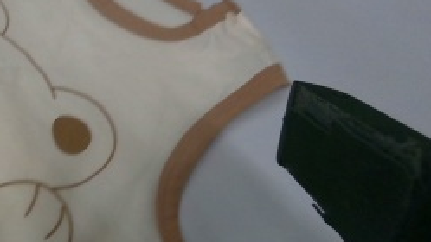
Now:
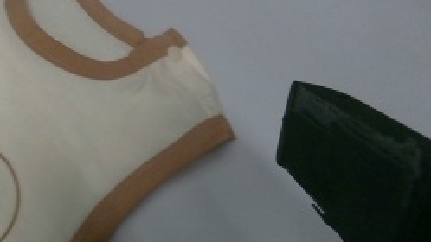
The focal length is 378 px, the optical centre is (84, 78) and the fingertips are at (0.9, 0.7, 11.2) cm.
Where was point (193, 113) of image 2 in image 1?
[253, 64]
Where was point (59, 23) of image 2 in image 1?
out of view
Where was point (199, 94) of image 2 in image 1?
[257, 49]
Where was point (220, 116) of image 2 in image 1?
[278, 64]
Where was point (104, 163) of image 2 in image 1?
[183, 105]
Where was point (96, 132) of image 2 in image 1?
[172, 82]
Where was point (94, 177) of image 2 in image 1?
[176, 116]
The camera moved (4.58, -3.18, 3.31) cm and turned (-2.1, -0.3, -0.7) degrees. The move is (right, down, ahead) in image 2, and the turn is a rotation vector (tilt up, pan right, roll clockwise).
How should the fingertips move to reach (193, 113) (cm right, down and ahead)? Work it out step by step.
In image 1: (253, 64)
Lens distortion: small
With the camera's turn undone = (253, 64) rotated by (2.1, 0.3, 0.7) degrees = (256, 52)
Disparity in x = 256 - 193 = 63 px
Pixels from centre = 256 - 84 = 172 px
Depth = (focal length * move right - pixels from centre * move ahead) / disparity = (378 * 4.58 - 172 * 3.31) / 63 = (1731.24 - 569.32) / 63 = 1161.92 / 63 = 18.4 cm
Right of the camera = (x - centre x) * depth / focal length = (193 - 84) * 18.4 / 378 = 5.3 cm
Down from the camera = (y - centre y) * depth / focal length = (113 - 78) * 18.4 / 378 = 1.7 cm
From the fingertips = (right, down, depth) - fingertips = (5.3, 1.7, 18.4) - (0.9, 0.7, 11.2) = (4.4, 1.0, 7.2) cm
Between the fingers? no
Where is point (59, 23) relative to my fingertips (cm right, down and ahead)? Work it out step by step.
In image 1: out of view, so can't triangulate
Depth ≈ 22.3 cm
Right of the camera = (x - centre x) * depth / focal length = (59 - 84) * 22.3 / 378 = -1.5 cm
Down from the camera = (y - centre y) * depth / focal length = (23 - 78) * 22.3 / 378 = -3.2 cm
From the fingertips = (right, down, depth) - fingertips = (-1.5, -3.2, 22.3) - (0.9, 0.7, 11.2) = (-2.4, -3.9, 11.1) cm
Between the fingers? no
